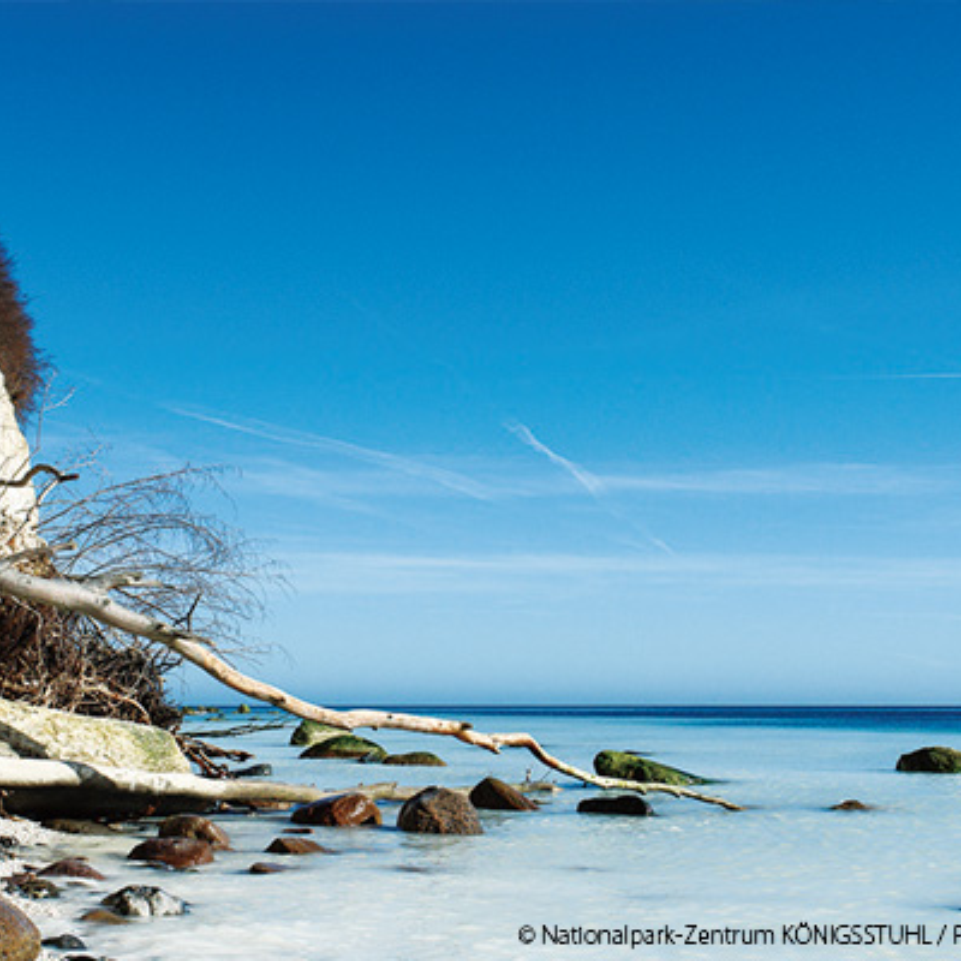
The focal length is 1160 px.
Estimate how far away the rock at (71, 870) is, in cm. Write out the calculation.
Edges: (37, 872), (104, 877)
Real span ≈ 40.2 cm
Span in the image = sqrt((104 - 37)^2 + (877 - 872)^2) = 67 px
Depth = focal length * real span / span in the image = 1160 * 40.2 / 67 = 696.0 cm
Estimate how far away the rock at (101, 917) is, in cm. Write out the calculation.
Edges: (80, 915), (130, 921)
Real span ≈ 25.9 cm
Span in the image = sqrt((130 - 80)^2 + (921 - 915)^2) = 50 px
Depth = focal length * real span / span in the image = 1160 * 25.9 / 50 = 600.9 cm
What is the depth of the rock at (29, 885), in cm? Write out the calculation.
Edges: (5, 878), (59, 895)
Real span ≈ 31.1 cm
Span in the image = sqrt((59 - 5)^2 + (895 - 878)^2) = 57 px
Depth = focal length * real span / span in the image = 1160 * 31.1 / 57 = 632.9 cm
